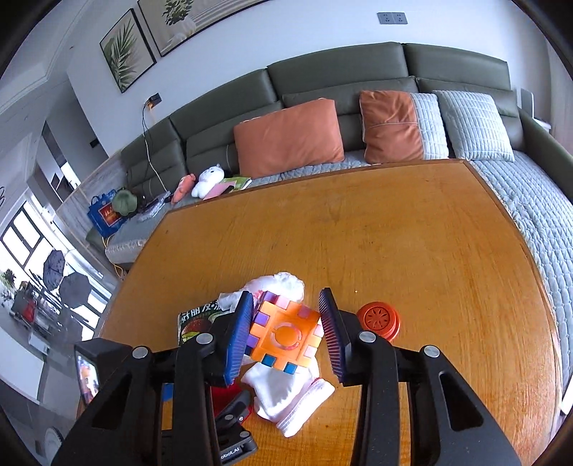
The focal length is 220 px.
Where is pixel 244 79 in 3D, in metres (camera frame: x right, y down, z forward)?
(-0.244, -0.944, 1.002)

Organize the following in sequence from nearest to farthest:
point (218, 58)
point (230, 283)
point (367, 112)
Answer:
point (230, 283) → point (367, 112) → point (218, 58)

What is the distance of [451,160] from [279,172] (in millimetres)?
822

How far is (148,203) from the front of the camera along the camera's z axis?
1511 mm

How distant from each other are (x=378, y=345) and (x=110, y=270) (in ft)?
7.22

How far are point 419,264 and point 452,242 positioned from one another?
0.06 meters

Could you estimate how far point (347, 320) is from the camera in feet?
0.28

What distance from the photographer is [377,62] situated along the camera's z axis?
2.558ft

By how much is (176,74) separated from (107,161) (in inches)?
42.80

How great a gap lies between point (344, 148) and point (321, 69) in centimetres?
47.2

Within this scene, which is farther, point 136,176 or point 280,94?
point 136,176

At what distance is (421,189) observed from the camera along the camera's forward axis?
0.30m

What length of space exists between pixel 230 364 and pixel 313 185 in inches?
14.75

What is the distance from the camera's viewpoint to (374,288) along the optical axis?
22.8 centimetres

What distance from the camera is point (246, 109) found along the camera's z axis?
3.619 feet

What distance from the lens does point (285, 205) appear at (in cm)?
38.7

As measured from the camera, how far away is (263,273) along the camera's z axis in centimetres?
29.7

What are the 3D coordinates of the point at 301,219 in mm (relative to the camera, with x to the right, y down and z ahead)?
(23, -35, 347)

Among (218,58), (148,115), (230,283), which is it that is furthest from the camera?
(148,115)

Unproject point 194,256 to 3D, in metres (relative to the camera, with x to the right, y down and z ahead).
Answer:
(-0.165, 0.027, 0.373)

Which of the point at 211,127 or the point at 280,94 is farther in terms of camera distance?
the point at 211,127

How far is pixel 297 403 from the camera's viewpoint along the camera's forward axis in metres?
0.15

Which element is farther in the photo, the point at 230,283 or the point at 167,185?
the point at 167,185
